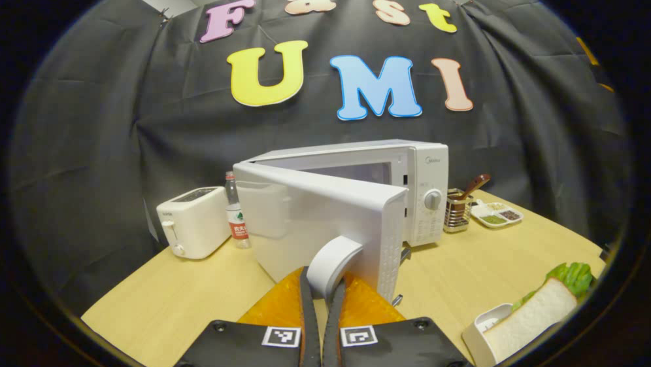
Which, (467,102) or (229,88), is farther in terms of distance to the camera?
(467,102)

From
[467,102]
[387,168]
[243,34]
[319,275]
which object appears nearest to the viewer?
[319,275]

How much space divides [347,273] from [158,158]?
969 mm

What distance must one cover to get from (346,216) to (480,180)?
0.436 m

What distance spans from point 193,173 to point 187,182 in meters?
0.057

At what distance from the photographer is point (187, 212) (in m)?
0.437

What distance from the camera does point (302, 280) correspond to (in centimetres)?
12.1

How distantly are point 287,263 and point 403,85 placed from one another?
86.4cm

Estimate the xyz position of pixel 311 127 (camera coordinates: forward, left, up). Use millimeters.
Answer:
(768, 53, 240)

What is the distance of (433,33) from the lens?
70.4cm

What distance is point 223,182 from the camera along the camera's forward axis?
0.774 meters

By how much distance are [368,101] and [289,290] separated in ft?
2.662

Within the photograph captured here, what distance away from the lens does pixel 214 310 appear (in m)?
0.285

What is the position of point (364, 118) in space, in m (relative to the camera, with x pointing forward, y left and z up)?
(0.778, -0.155, 0.291)

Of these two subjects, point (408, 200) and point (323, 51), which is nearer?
point (408, 200)

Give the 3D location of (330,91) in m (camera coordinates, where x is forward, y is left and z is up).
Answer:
(0.742, -0.022, 0.403)

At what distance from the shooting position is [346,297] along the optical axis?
0.103 meters

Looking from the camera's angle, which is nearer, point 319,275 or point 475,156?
point 319,275

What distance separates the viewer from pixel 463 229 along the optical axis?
0.506 m

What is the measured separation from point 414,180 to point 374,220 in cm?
32.8

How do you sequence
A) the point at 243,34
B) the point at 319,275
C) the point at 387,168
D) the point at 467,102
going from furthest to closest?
the point at 467,102
the point at 243,34
the point at 387,168
the point at 319,275

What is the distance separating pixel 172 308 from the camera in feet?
0.852

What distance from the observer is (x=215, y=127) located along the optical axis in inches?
28.32
